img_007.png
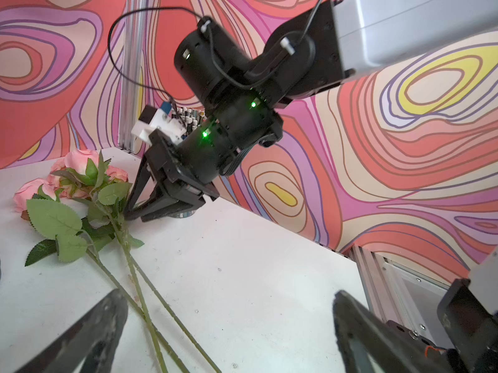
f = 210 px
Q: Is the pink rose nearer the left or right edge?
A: left
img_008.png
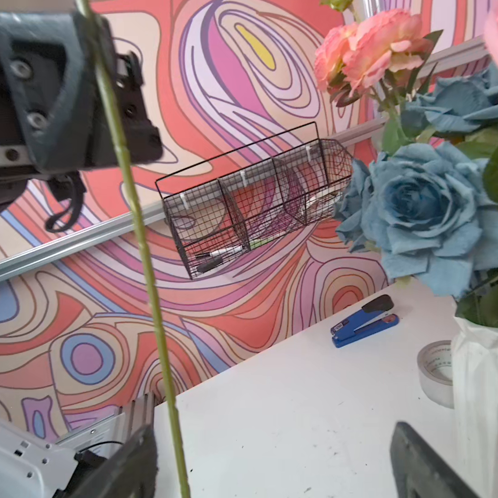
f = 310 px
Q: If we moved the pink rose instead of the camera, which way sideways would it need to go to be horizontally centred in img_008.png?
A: left
